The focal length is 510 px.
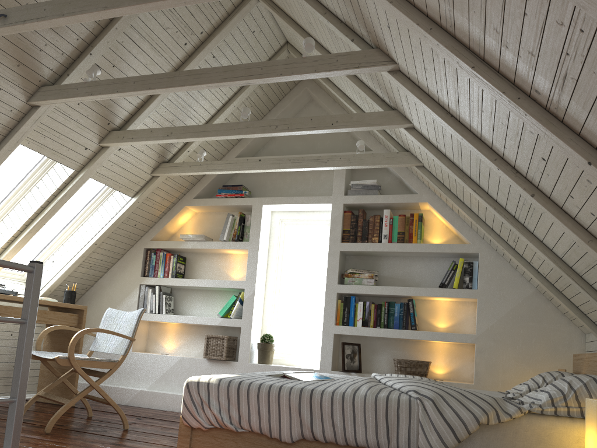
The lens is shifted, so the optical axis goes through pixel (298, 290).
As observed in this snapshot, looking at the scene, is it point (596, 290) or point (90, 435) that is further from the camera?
point (90, 435)

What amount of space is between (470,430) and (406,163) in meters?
2.12

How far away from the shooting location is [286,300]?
4.52 meters

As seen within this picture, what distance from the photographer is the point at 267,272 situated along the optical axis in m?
4.44

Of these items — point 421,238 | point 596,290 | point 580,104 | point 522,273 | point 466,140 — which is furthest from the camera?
point 421,238

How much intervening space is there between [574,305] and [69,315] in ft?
11.8

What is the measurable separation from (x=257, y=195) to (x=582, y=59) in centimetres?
354

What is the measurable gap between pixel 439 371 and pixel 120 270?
2927mm

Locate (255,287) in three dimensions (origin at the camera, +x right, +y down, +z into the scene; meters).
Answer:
(-0.35, -0.02, 4.24)

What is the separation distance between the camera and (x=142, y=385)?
14.6ft

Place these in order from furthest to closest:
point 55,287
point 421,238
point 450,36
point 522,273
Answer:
1. point 55,287
2. point 421,238
3. point 522,273
4. point 450,36

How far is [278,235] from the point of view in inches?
178

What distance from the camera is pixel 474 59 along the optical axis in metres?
1.59

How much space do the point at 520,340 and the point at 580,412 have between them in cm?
178

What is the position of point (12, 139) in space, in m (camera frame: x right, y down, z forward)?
(-1.68, -0.89, 3.02)

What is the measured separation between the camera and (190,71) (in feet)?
8.52

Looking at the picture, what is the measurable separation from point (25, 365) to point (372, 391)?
1265mm

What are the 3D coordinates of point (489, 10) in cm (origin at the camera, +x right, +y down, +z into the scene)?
(50, -73, 134)

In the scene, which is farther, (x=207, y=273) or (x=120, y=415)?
(x=207, y=273)

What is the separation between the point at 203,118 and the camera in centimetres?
395

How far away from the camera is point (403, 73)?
229cm

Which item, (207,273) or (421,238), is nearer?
(421,238)

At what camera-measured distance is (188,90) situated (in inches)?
104
